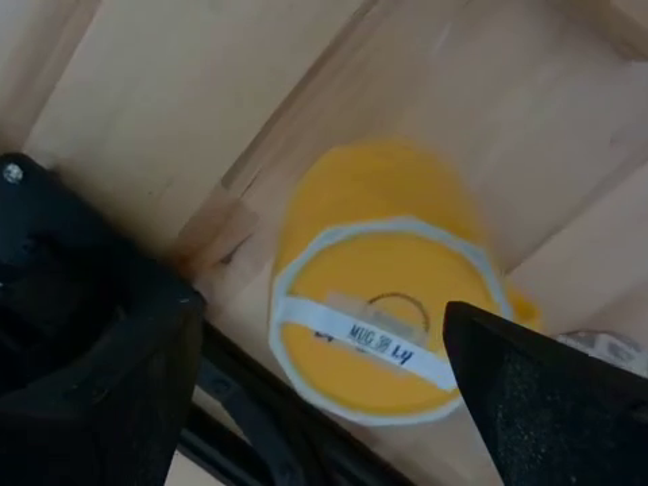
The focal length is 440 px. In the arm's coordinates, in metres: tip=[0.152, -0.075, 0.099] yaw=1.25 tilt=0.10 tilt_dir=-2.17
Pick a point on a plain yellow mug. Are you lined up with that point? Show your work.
Plain yellow mug: at (374, 317)
Going straight down, the gripper lands at: (331, 291)
Offset right in the image: about 0.012 m
Offset up in the image: about -0.009 m
Image right, in the arm's axes = (cos(yaw), sin(yaw)) = (cos(1.25), sin(1.25)) = (0.315, 0.949)
Image up, in the arm's axes = (-sin(yaw), cos(yaw)) = (-0.949, 0.315)
Move = offset right * image right + offset up * image up = 0.012 * (0.315, 0.949) + (-0.009) * (-0.949, 0.315) = (0.012, 0.009) m
Goal = tip + move = (0.152, -0.075) + (0.012, 0.009) = (0.164, -0.066) m
Length of the move = sqrt(0.012^2 + 0.009^2) = 0.015 m
Lined up (within 0.02 m)? 0.015 < 0.02, so yes
